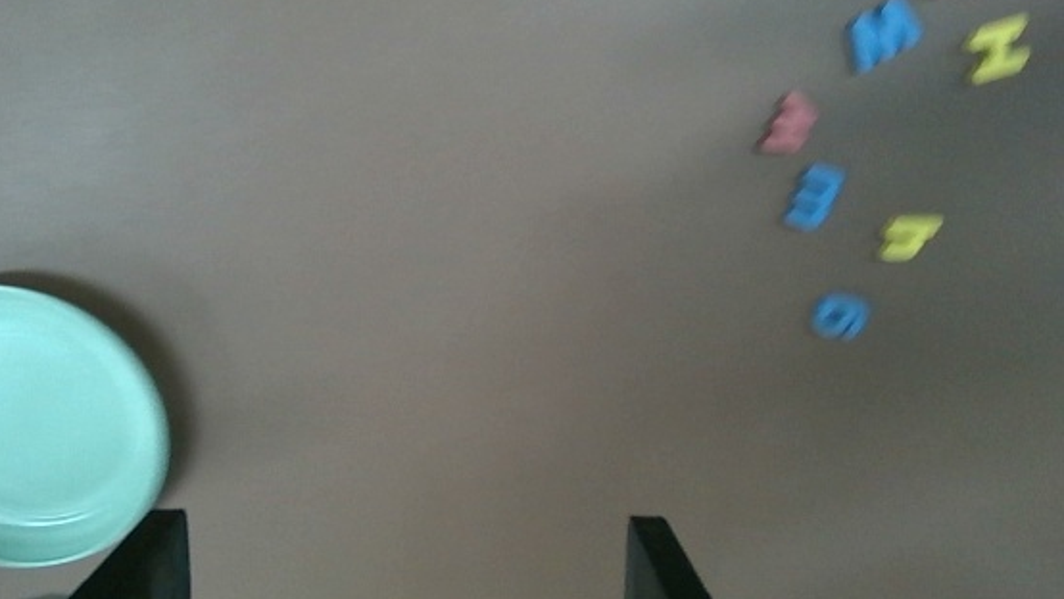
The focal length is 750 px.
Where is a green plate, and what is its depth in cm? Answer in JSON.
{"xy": [2, 427], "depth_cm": 49.1}
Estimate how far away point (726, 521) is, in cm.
54.2
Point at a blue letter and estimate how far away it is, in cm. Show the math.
Position in the image: (886, 31)
Opposite edges: (854, 47), (913, 15)
Size in pixels = √((913 - 854)² + (47 - 15)²) = 67 px
Actual size ≈ 4.3 cm
Distance from the camera = focal length × actual size / size in pixels = 750 × 4.3 / 67 = 48.1 cm
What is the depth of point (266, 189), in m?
0.463
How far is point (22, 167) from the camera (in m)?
0.453
